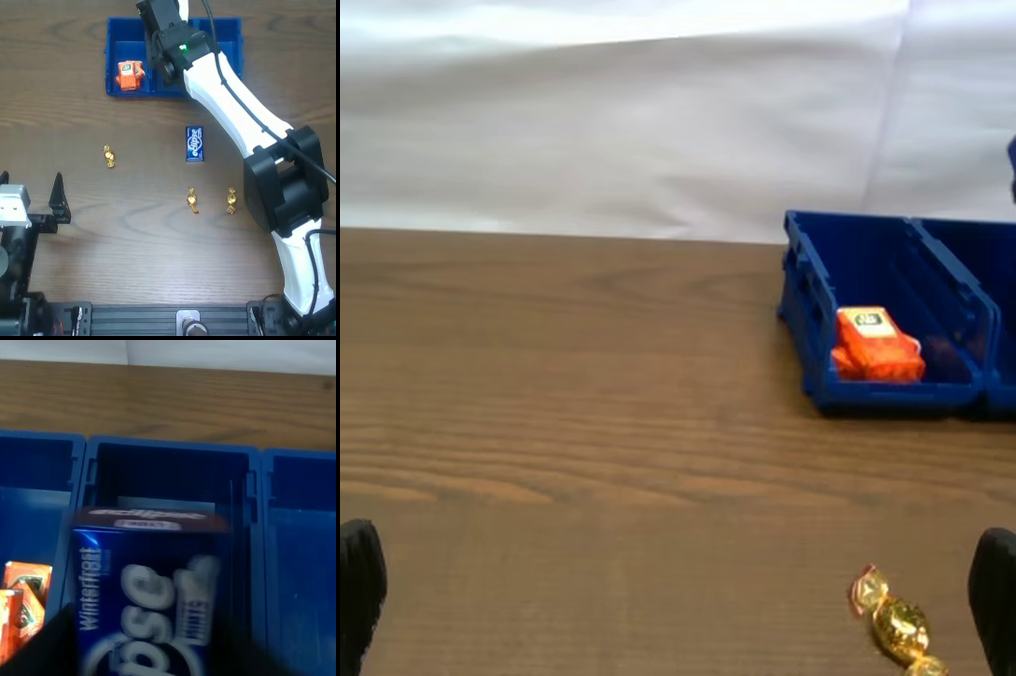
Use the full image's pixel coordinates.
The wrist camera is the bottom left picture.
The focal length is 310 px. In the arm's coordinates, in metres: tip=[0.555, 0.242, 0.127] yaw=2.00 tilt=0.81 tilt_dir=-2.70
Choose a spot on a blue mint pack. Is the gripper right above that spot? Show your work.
Blue mint pack: at (155, 592)
Going straight down, the gripper lands at: (149, 604)
Error right in the picture ≈ 0.002 m
Error up in the picture ≈ 0.001 m
Picture right, in the arm's axes = (cos(yaw), sin(yaw)) = (cos(2.00), sin(2.00)) = (-0.416, 0.909)
Picture up, in the arm's axes = (-sin(yaw), cos(yaw)) = (-0.909, -0.416)
Move = error right × picture right + error up × picture up = 0.002 × (-0.416, 0.909) + 0.001 × (-0.909, -0.416) = (-0.002, 0.001) m
Target = tip + move = (0.555, 0.242) + (-0.002, 0.001) = (0.553, 0.243) m
Distance to move = √((-0.002)² + 0.001²) = 0.002 m
Lined up (within 0.02 m)? 0.002 < 0.02, so yes
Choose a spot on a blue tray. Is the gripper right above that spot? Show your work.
Blue tray: at (262, 480)
Going straight down, the gripper lands at: (149, 604)
Error right in the picture ≈ 0.060 m
Error up in the picture ≈ 0.068 m
Picture right, in the arm's axes = (cos(yaw), sin(yaw)) = (cos(2.00), sin(2.00)) = (-0.416, 0.909)
Picture up, in the arm's axes = (-sin(yaw), cos(yaw)) = (-0.909, -0.416)
Move = error right × picture right + error up × picture up = 0.060 × (-0.416, 0.909) + 0.068 × (-0.909, -0.416) = (-0.087, 0.026) m
Target = tip + move = (0.555, 0.242) + (-0.087, 0.026) = (0.468, 0.268) m
Distance to move = √((-0.087)² + 0.026²) = 0.091 m
Lined up (within 0.02 m)? 0.091 ≥ 0.02, so no
